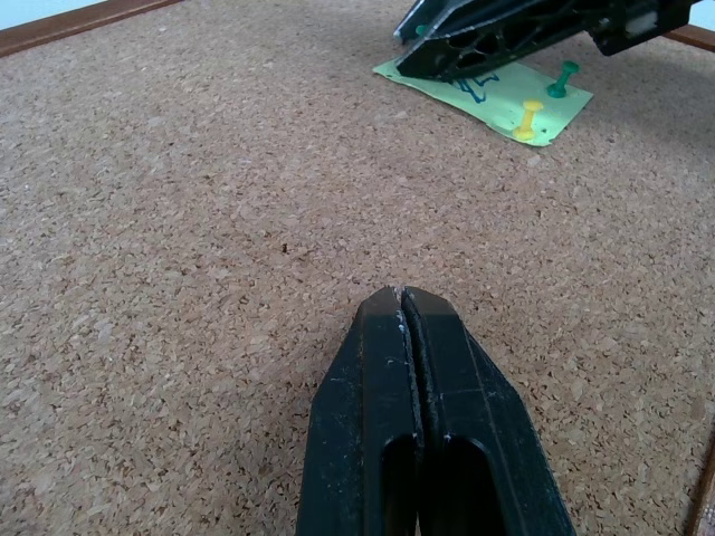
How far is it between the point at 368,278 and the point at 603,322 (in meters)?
0.06

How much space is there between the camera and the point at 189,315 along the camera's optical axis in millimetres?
105

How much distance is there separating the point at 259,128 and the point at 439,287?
0.279 feet

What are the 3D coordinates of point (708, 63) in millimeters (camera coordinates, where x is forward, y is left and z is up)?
(202, -165, 95)

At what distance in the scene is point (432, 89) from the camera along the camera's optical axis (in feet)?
0.56

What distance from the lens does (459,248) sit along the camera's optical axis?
0.12 meters

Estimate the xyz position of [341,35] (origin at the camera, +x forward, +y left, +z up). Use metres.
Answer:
(0.200, 0.006, 0.106)

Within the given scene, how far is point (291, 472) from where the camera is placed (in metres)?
0.09

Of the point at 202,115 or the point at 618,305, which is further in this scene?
the point at 202,115

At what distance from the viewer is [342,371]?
74mm

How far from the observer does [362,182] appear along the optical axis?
5.40 inches

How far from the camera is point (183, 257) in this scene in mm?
116

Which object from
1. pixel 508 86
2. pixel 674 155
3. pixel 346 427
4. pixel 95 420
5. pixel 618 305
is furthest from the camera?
pixel 508 86

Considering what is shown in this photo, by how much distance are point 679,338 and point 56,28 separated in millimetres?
253

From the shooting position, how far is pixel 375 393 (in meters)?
0.07

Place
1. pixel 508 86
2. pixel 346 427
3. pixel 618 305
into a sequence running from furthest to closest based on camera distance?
1. pixel 508 86
2. pixel 618 305
3. pixel 346 427

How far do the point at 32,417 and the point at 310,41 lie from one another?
17.3 cm

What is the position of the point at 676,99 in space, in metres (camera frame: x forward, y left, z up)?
(0.179, -0.133, 0.069)

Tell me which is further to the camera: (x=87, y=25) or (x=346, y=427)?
(x=87, y=25)

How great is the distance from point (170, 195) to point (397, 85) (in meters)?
0.10

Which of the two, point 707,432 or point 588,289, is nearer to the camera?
point 707,432

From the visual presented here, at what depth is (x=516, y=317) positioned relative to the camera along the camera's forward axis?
0.11 meters

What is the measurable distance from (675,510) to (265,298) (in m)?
0.10
